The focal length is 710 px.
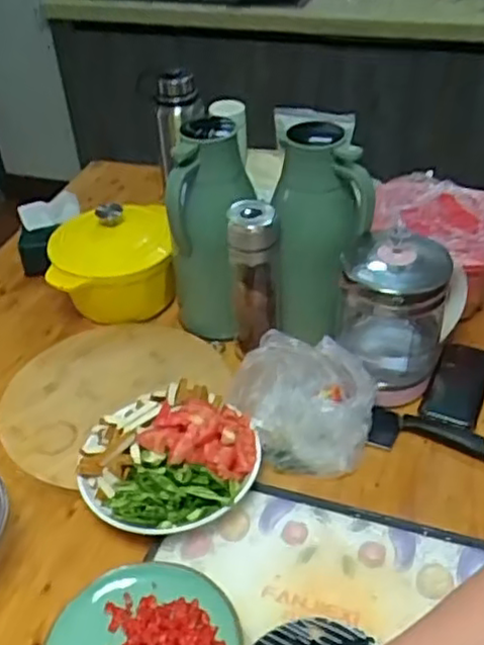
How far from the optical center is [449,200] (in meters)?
1.104

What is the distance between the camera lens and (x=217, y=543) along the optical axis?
0.792 m

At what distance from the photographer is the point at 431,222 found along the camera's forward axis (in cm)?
105.6

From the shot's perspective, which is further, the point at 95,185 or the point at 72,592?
the point at 95,185

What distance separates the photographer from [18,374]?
3.314 ft

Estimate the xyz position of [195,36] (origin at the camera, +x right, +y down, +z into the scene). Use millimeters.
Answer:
(-134, -817, 2077)

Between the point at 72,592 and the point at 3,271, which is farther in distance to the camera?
the point at 3,271

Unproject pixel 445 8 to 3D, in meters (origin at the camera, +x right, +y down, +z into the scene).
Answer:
(0.525, -0.809, 1.882)

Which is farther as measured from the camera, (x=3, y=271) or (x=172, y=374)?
(x=3, y=271)

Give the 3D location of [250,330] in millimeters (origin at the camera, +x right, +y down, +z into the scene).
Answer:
(11, 11, 1014)

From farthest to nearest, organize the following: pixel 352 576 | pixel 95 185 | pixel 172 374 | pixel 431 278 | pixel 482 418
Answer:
1. pixel 95 185
2. pixel 172 374
3. pixel 482 418
4. pixel 431 278
5. pixel 352 576

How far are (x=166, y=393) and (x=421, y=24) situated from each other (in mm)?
1441

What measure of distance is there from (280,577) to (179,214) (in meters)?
0.492

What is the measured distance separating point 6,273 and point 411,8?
1.358 metres

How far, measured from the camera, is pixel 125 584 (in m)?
0.722

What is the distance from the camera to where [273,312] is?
1.015 meters

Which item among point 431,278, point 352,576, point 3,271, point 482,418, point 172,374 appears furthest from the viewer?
point 3,271

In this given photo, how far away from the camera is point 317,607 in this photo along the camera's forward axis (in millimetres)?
723

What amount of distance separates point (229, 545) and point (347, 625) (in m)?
0.159

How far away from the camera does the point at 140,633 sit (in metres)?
0.680

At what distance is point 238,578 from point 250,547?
1.85 inches

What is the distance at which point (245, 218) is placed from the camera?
90.6 centimetres

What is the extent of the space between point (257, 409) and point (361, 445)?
13.8 centimetres
